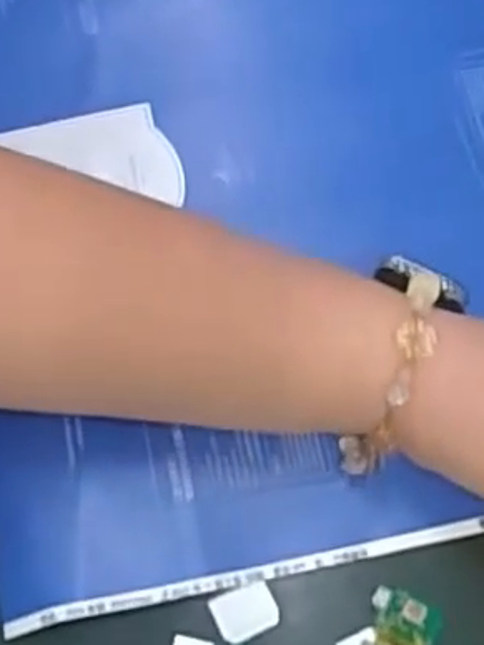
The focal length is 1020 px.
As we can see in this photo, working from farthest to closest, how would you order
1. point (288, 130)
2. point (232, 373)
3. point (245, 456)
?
point (288, 130), point (245, 456), point (232, 373)

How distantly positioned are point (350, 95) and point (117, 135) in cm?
10.2

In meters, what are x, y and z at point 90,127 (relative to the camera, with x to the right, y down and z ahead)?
(-0.066, -0.085, 0.456)

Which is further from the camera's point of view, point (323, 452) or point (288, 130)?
point (288, 130)

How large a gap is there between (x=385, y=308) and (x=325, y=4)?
0.19 meters

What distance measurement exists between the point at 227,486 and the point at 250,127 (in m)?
0.16

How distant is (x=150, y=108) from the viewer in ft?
1.49

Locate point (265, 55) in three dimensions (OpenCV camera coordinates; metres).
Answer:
(0.010, -0.117, 0.458)

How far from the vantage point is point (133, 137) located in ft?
1.48

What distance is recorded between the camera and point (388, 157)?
0.44 metres

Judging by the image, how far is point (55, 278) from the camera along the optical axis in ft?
1.10

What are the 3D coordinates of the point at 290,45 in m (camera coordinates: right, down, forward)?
(0.021, -0.122, 0.459)

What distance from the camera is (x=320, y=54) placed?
0.46 m

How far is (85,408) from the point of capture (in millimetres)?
364

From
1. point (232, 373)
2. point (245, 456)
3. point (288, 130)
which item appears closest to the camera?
point (232, 373)

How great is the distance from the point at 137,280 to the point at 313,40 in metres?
0.18

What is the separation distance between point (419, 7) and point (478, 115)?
62 mm

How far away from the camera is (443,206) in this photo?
1.415 ft

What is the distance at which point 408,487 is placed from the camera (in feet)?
1.23

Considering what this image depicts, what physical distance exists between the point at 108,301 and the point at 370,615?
0.14 metres

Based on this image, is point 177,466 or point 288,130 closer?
point 177,466

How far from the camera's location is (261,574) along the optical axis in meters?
0.36
